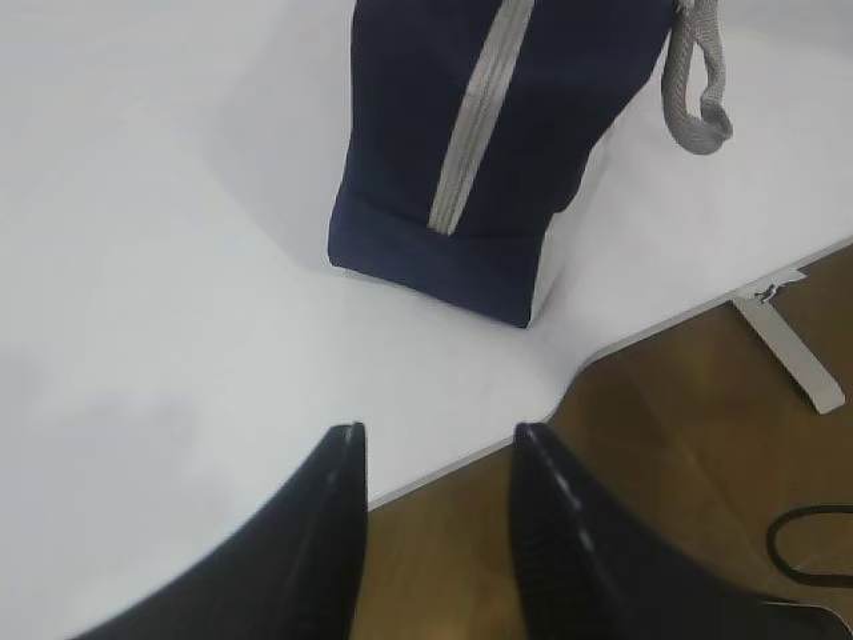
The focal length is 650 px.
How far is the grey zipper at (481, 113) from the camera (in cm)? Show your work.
Physical span: about 1.6 cm
Opposite edges: (460, 107), (497, 119)
Span in the image = sqrt((497 - 460)^2 + (119 - 107)^2) = 39 px
Depth = focal length * physical span / span in the image = 650 * 1.6 / 39 = 26.7 cm
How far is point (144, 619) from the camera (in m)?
0.06
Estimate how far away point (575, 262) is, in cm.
44.3
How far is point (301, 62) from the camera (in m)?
0.56
